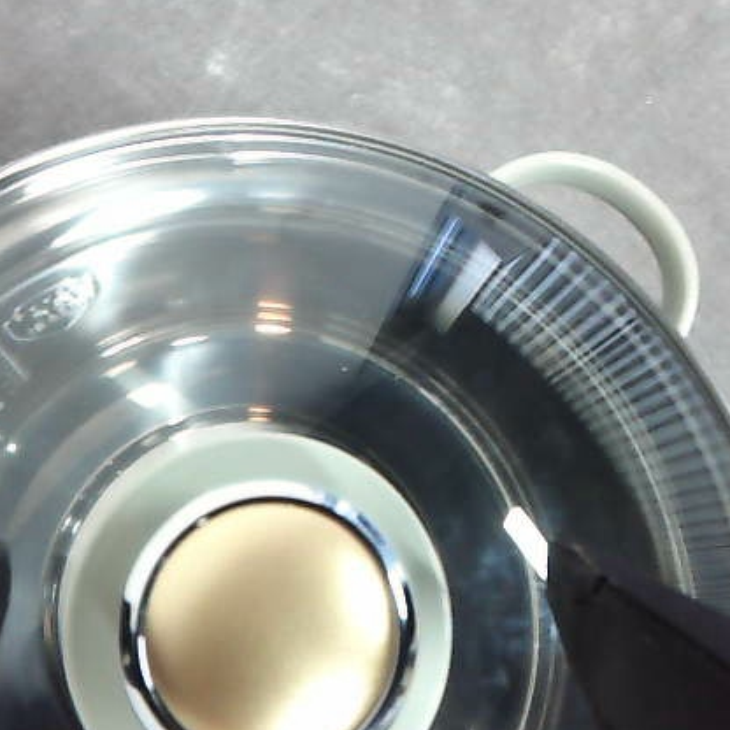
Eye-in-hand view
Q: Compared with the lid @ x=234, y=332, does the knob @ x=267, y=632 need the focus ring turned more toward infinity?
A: no
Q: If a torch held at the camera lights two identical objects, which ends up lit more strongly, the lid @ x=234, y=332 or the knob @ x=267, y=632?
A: the knob
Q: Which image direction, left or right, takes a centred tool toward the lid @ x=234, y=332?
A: left
